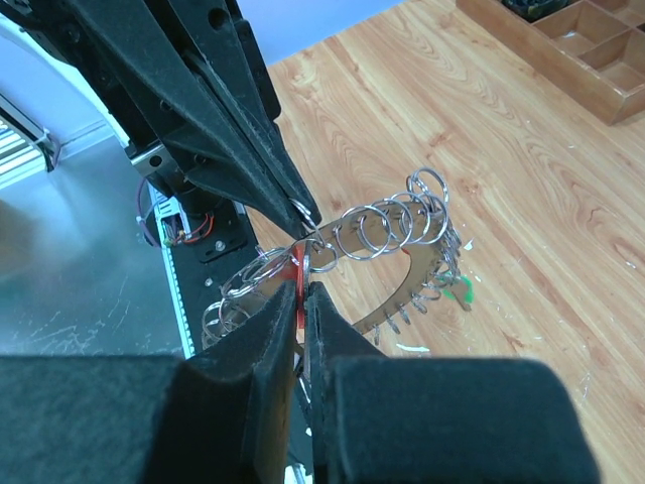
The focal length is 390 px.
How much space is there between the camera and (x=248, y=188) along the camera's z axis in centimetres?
16.3

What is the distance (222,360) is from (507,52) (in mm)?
673

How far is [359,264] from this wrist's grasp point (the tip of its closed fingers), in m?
0.329

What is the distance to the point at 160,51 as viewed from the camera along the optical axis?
134 millimetres

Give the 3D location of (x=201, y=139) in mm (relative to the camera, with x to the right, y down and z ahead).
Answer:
(-50, -42, 164)

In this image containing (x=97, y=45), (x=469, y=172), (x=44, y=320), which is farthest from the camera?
(x=44, y=320)

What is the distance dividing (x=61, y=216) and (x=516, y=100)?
2.355ft

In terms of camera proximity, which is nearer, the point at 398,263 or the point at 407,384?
the point at 407,384

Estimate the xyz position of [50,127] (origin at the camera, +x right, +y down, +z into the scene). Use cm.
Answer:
(-48.6, -20.2, 70.2)

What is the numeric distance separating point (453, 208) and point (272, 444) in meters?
0.445

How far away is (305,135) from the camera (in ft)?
1.970

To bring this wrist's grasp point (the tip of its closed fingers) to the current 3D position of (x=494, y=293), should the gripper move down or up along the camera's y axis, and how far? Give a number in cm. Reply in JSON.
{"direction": "down", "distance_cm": 3.9}

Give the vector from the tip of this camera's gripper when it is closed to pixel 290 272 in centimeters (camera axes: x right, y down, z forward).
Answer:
(-0.5, -0.6, 0.9)

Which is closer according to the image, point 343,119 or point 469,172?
point 469,172

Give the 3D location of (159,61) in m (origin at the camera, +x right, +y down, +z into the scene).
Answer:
(-0.055, -0.061, 0.134)

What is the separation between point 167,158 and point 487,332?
1.157 feet

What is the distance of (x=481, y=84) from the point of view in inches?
22.54

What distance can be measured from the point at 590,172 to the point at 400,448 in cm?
54.8

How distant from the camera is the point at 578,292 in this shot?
401mm

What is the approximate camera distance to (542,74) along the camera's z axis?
55.3 centimetres

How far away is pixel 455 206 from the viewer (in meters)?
0.484

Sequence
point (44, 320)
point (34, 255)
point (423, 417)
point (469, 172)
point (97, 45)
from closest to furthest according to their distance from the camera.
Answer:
point (423, 417)
point (97, 45)
point (469, 172)
point (44, 320)
point (34, 255)

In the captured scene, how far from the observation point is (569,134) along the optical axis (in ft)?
1.629

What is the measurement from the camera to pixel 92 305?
531mm

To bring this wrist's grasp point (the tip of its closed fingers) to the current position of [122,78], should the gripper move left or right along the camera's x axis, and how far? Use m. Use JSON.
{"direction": "left", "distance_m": 0.070}

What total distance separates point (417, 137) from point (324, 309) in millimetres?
487
